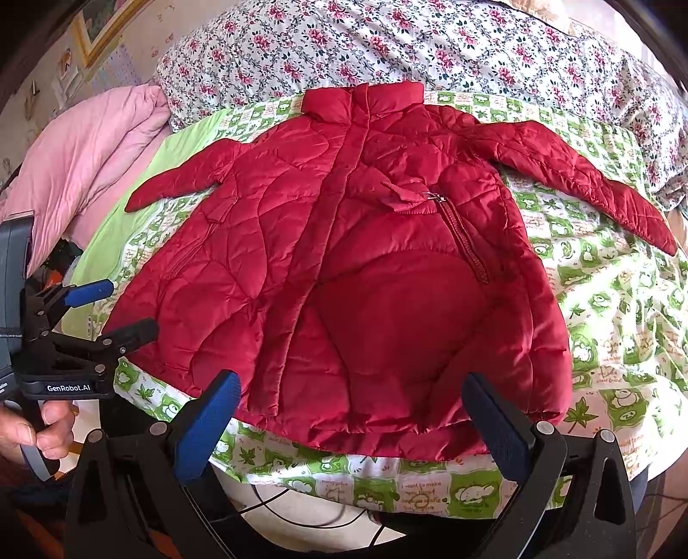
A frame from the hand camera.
Prompt: I'm trying to tell which is farther from the camera, point 456,433 or point 481,156. Reply in plain English.
Response: Ranking point 456,433 and point 481,156 by depth, the farther comes out as point 481,156.

Prompt: From point 246,379, how far is point 372,214? (in millimetres) No need to be exact. Reply in plain English.
Response: A string stretched from point 246,379 to point 372,214 would measure 219 millimeters.

Prompt: Please tell me the depth of point 427,144 as seen from the camera. (in millimetres) No need to be exact. Reply in plain English.
Response: The depth of point 427,144 is 342 millimeters.

Prompt: Relative to the camera, is point 372,214 nearer than point 297,318?
Response: No

Prompt: Point 161,142 is less than 500 millimeters from camera, true?
Response: No

Prompt: Find the depth of point 246,379. (in millimetres) No need to be exact. Reply in plain English.
Response: The estimated depth of point 246,379 from the camera is 224 millimeters.

Prompt: Give the 3D distance separating point 481,156 and point 161,142. (in millimetres) No need to be exact. Reply in plain English.
Response: Point 161,142 lies at a distance from point 481,156 of about 999 millimeters.

